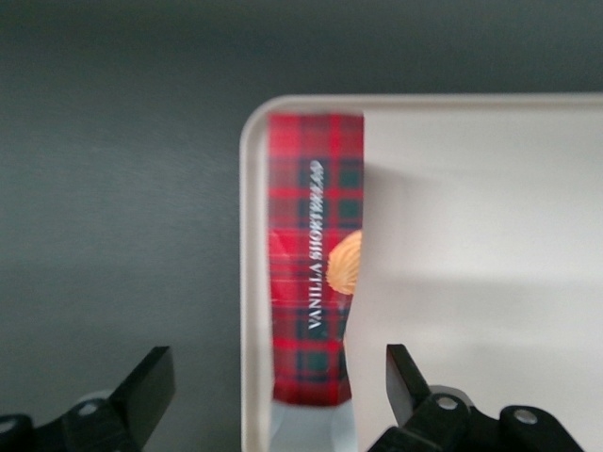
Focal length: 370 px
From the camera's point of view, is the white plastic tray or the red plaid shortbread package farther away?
the white plastic tray

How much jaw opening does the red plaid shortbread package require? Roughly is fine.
4 centimeters

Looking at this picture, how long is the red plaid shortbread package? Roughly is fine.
12 centimeters

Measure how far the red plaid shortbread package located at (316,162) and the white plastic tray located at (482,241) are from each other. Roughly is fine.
16 centimeters

